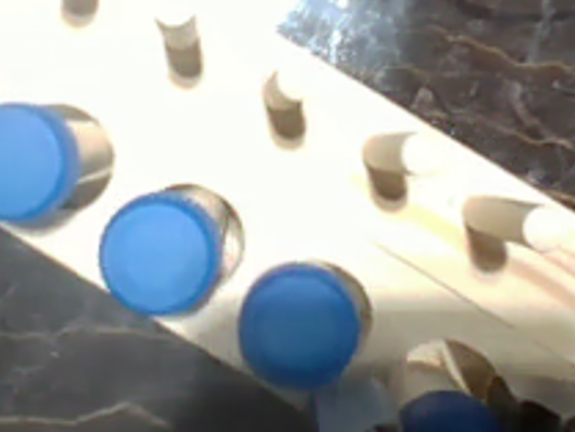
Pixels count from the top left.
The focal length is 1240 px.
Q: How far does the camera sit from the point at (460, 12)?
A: Estimated at 31.9 cm.
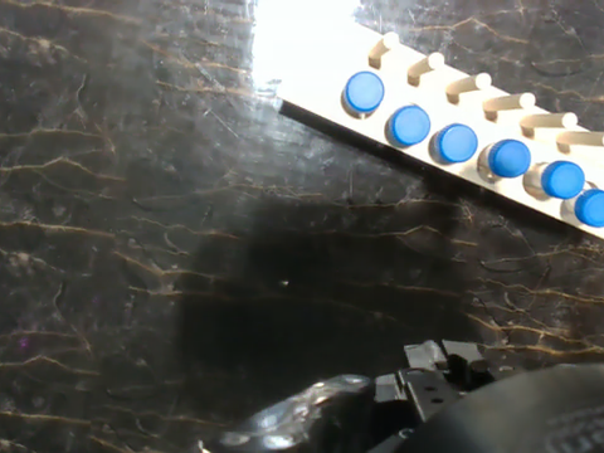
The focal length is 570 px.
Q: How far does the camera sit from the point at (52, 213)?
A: Estimated at 41.4 cm.
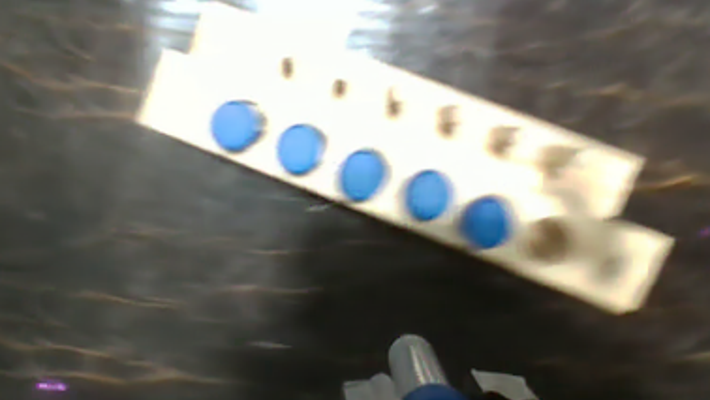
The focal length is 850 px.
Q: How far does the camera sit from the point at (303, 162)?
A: Estimated at 34.6 cm.
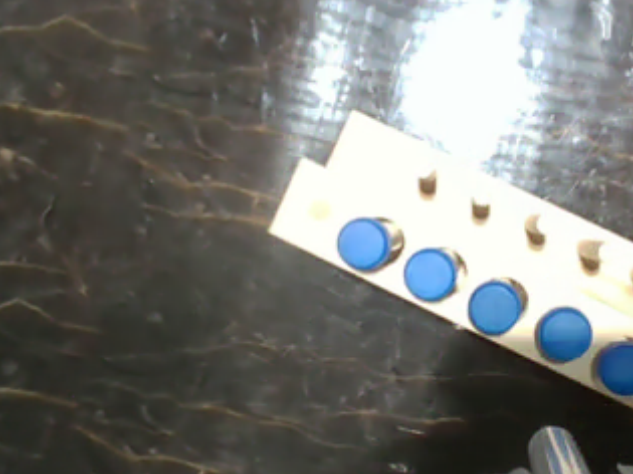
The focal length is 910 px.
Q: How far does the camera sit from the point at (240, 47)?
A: Estimated at 47.2 cm.
